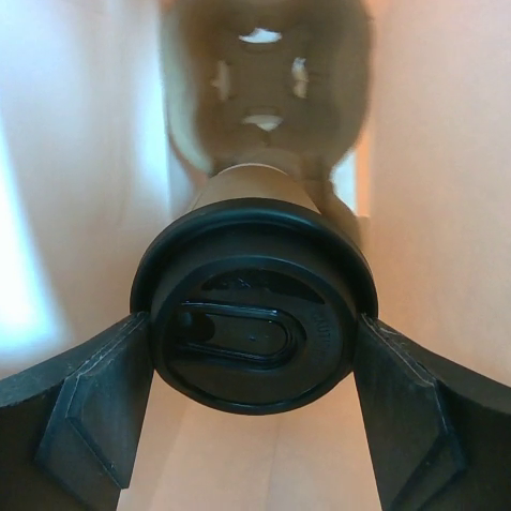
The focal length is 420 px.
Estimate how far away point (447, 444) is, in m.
0.073
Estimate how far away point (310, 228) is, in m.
0.127
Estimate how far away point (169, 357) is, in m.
0.132
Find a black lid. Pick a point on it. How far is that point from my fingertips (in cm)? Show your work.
Where the fingertips would meet: at (246, 305), depth ≈ 14.9 cm
Black lid: at (243, 285), depth ≈ 12.3 cm
Forward = object depth - fingertip depth = 12.3 - 14.9 = -2.6 cm
Right of the fingertips ≈ 0.0 cm
Down from the fingertips ≈ -0.9 cm
Total distance = √(forward² + right² + down²) = √((-2.6)² + 0.0² + (-0.9)²) = 2.8 cm
